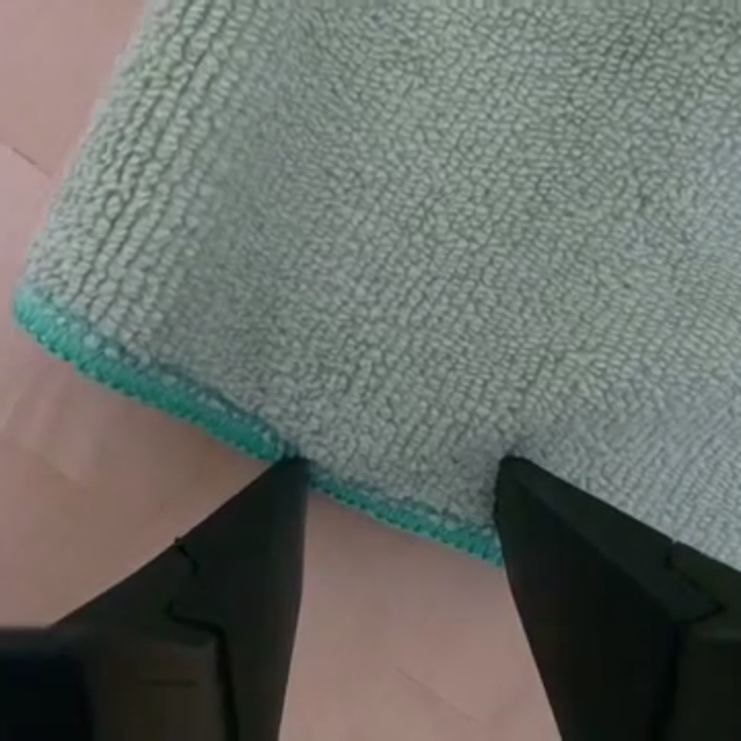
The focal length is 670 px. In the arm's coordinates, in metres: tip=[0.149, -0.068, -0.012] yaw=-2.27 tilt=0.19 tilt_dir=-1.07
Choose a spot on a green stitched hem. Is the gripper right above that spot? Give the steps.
Green stitched hem: pixel (161, 387)
Going straight down, the gripper lands at: (404, 492)
Error right in the picture ≈ -0.038 m
Error up in the picture ≈ 0.019 m
Picture right, in the arm's axes = (cos(yaw), sin(yaw)) = (cos(-2.27), sin(-2.27)) = (-0.644, -0.765)
Picture up, in the arm's axes = (-sin(yaw), cos(yaw)) = (0.765, -0.644)
Move = error right * picture right + error up * picture up = -0.038 * (-0.644, -0.765) + 0.019 * (0.765, -0.644) = (0.039, 0.017) m
Target = tip + move = (0.149, -0.068) + (0.039, 0.017) = (0.188, -0.051) m
Distance to move = sqrt(0.039^2 + 0.017^2) = 0.043 m
Lined up (within 0.02 m)? 0.043 >= 0.02, so no
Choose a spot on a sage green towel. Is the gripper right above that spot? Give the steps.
Sage green towel: pixel (457, 233)
Going straight down, the gripper lands at: (404, 492)
Error right in the picture ≈ 0.008 m
Error up in the picture ≈ 0.042 m
Picture right, in the arm's axes = (cos(yaw), sin(yaw)) = (cos(-2.27), sin(-2.27)) = (-0.644, -0.765)
Picture up, in the arm's axes = (-sin(yaw), cos(yaw)) = (0.765, -0.644)
Move = error right * picture right + error up * picture up = 0.008 * (-0.644, -0.765) + 0.042 * (0.765, -0.644) = (0.027, -0.033) m
Target = tip + move = (0.149, -0.068) + (0.027, -0.033) = (0.176, -0.101) m
Distance to move = sqrt(0.027^2 + (-0.033)^2) = 0.043 m
Lined up (within 0.02 m)? 0.043 >= 0.02, so no
